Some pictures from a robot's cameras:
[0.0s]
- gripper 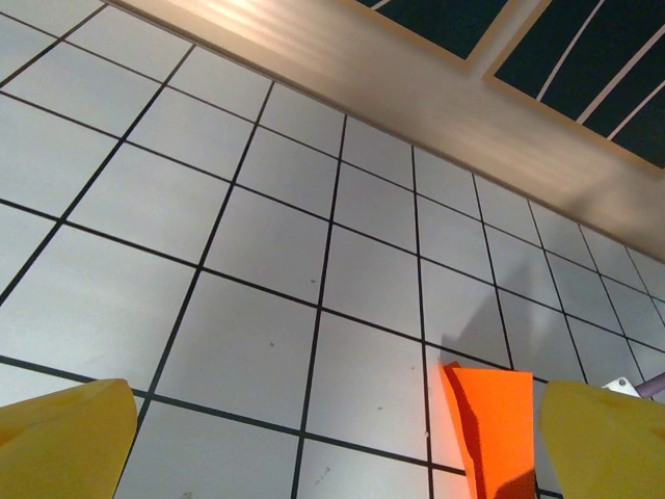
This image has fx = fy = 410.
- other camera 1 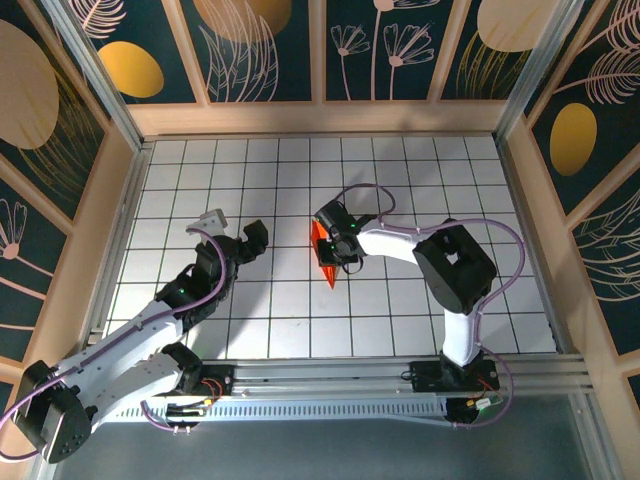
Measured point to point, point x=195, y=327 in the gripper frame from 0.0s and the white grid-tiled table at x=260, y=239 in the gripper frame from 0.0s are 9.9 centimeters apart.
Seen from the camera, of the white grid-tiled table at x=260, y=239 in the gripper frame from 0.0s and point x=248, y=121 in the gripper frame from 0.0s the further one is point x=248, y=121 in the gripper frame from 0.0s.
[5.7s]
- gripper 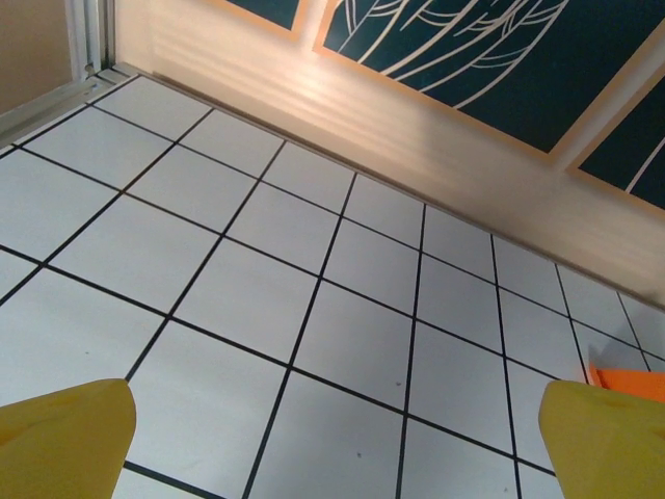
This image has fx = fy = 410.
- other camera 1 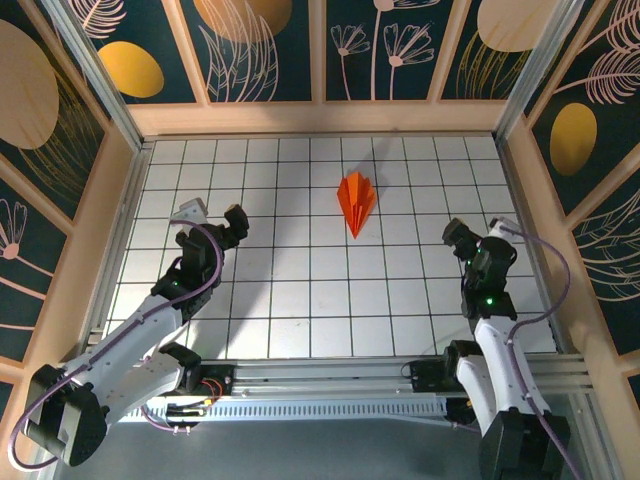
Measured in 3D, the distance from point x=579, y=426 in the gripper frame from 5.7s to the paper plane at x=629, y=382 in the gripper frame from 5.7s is 41.4 centimeters.
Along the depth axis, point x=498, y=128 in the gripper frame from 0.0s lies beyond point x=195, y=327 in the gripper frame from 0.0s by 28.5 centimeters.
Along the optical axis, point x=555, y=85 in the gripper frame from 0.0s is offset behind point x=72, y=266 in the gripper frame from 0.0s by 24.8 centimeters.
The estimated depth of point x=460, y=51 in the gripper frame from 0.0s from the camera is 49.9 centimeters.
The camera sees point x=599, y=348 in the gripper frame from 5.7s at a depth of 46.5 centimeters.
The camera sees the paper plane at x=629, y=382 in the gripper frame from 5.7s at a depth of 40.2 centimeters.
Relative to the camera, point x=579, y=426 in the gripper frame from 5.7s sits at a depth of 8.1 centimeters.
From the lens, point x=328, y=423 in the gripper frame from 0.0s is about 28.2 centimeters away.
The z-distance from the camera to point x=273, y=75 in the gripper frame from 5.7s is 51.6 centimeters.
